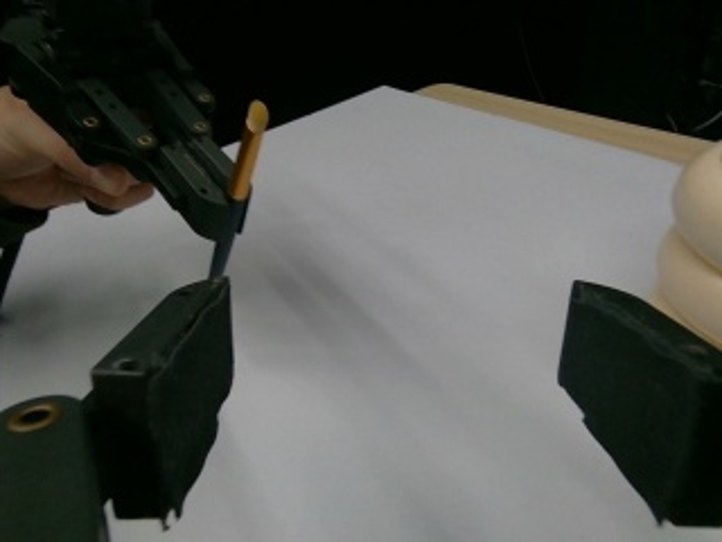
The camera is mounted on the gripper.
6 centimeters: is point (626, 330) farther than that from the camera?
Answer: Yes
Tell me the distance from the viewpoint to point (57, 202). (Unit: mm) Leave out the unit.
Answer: 276
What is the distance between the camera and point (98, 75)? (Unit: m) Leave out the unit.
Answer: 0.217
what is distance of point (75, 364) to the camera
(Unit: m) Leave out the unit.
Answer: 0.318
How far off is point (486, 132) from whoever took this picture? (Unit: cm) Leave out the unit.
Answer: 49.8
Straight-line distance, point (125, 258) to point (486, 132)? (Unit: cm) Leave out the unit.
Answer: 36.3
